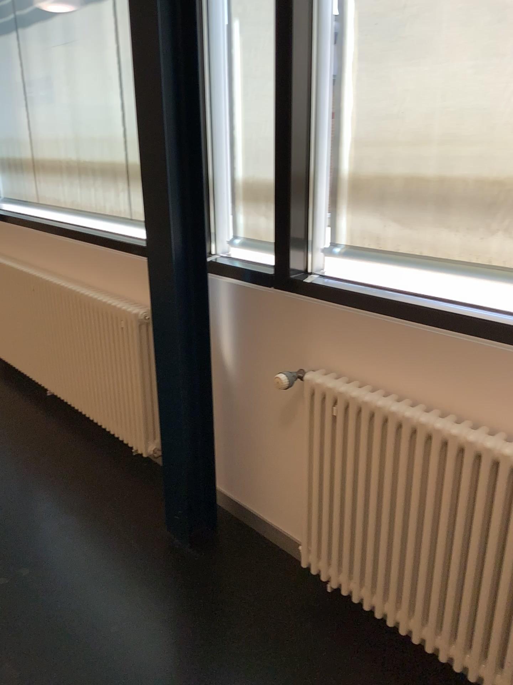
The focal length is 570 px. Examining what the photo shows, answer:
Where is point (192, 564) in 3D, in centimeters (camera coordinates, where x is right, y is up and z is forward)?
(-25, -90, 223)

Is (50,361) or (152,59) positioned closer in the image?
(152,59)

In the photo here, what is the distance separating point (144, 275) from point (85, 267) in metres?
0.62

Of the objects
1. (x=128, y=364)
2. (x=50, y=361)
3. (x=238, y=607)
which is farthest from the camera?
(x=50, y=361)

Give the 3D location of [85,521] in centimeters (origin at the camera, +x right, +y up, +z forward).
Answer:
(-74, -81, 249)

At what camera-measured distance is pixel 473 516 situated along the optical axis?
1.52 metres

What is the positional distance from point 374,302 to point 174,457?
1.15m

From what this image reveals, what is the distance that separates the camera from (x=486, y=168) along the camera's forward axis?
64.4 inches

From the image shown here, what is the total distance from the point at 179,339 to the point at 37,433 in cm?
158

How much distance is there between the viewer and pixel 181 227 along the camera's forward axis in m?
2.00

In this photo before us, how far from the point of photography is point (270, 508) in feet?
7.88

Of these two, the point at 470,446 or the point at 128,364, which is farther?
the point at 128,364

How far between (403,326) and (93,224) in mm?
2093

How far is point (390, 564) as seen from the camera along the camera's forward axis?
178cm

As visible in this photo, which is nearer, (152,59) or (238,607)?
(152,59)

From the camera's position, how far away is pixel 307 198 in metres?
1.92

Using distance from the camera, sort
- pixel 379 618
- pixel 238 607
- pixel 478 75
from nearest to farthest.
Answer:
pixel 478 75 < pixel 379 618 < pixel 238 607

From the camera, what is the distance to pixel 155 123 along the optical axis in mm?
1861

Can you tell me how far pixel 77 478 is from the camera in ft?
9.20

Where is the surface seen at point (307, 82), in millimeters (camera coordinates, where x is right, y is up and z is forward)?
(164, 797, 1807)

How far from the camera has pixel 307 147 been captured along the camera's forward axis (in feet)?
6.12

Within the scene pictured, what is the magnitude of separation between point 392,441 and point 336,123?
1.02m

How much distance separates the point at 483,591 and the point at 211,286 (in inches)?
51.5
